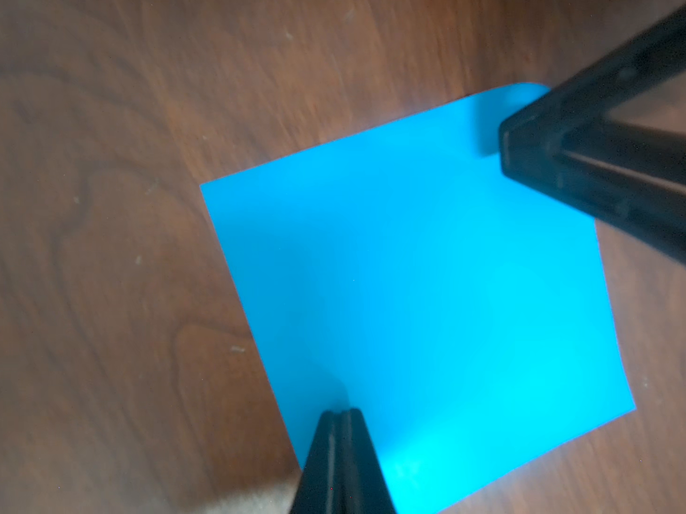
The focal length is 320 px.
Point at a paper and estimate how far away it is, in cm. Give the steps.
Position in the image: (420, 282)
Edge pixels: (370, 130), (494, 479)
Size in the image = sqrt((494 - 370)**2 + (479 - 130)**2) = 370 px
Physical size ~ 11.5 cm
Depth = focal length * physical size / size in the image = 320 * 11.5 / 370 = 9.9 cm
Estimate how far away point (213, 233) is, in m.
0.09
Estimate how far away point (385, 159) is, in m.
0.09
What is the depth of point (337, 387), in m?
0.10
